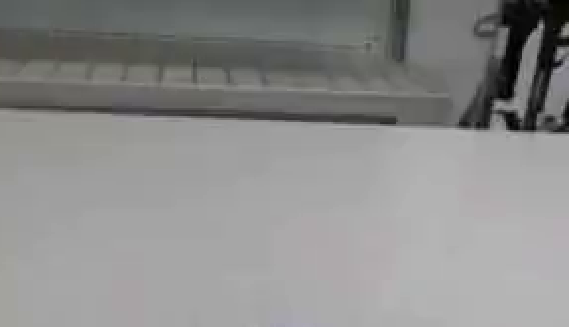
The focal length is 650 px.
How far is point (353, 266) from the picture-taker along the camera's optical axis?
0.392 meters

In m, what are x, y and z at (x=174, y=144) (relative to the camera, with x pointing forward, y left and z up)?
(0.577, 0.098, 0.016)

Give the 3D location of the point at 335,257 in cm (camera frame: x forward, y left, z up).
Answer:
(40.1, -3.2, -5.8)

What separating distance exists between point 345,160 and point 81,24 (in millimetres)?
926

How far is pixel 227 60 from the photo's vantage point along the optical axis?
122.3 centimetres

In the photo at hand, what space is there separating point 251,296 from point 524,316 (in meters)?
0.151

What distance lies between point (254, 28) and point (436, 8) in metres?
0.371

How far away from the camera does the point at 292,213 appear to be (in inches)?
18.08

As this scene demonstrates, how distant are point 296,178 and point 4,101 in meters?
0.663

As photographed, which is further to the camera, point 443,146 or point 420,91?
point 420,91

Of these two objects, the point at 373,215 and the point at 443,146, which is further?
the point at 443,146

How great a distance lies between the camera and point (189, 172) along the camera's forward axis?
1.699 feet

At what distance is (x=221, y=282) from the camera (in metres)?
0.361

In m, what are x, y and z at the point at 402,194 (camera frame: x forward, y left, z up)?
(0.510, -0.092, -0.024)

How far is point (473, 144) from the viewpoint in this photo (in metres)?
0.651

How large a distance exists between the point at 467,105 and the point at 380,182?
56.8cm

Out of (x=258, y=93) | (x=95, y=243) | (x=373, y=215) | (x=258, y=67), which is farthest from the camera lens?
(x=258, y=67)

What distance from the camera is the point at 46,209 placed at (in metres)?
0.430

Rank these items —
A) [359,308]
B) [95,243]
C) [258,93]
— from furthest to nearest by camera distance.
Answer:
[258,93], [95,243], [359,308]

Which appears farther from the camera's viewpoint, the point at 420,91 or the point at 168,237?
the point at 420,91

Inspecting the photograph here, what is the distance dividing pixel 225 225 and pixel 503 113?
104.7cm

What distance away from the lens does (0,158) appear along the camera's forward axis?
51.2 centimetres

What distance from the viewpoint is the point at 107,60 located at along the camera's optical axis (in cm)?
115.1
